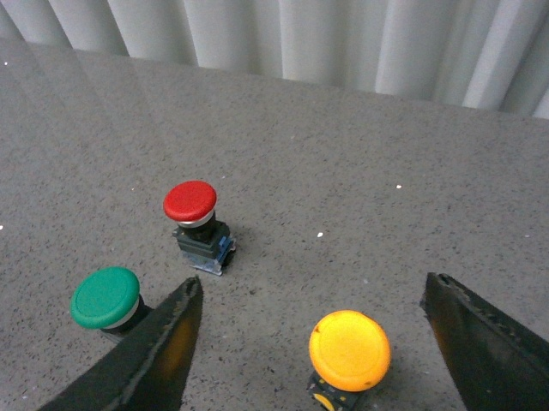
(1) Right or left: which way to slide the gripper toward the yellow button?
Solution: Right.
(2) How far must the jaws travel forward to reach the level of the yellow button?
Solution: 32 millimeters.
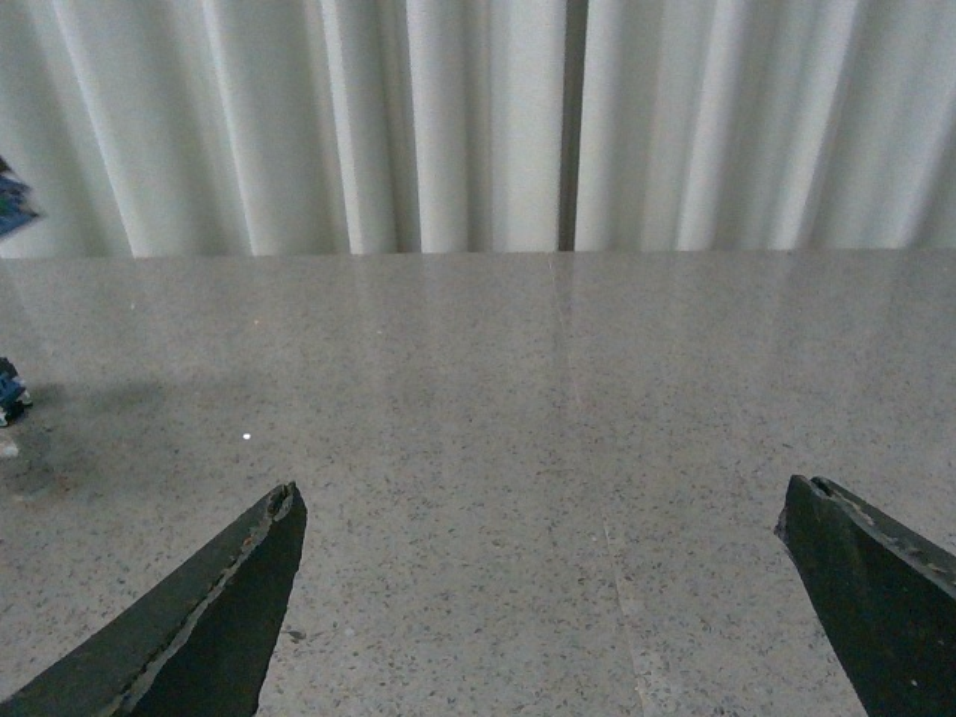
(3) Right or left: which way to slide the gripper toward the blue scraps located at <8, 392>?
Solution: Left.
(4) How far must the jaws travel forward to reach the level of the blue scraps located at <8, 392>?
Solution: 260 millimeters.
